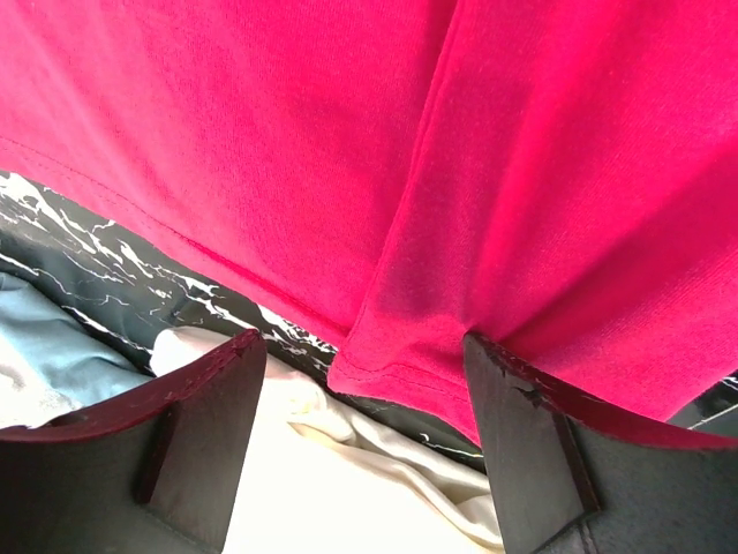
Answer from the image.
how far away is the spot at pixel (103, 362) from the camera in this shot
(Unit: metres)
0.329 m
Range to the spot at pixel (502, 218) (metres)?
0.113 m
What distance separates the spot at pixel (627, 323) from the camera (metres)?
0.112 m
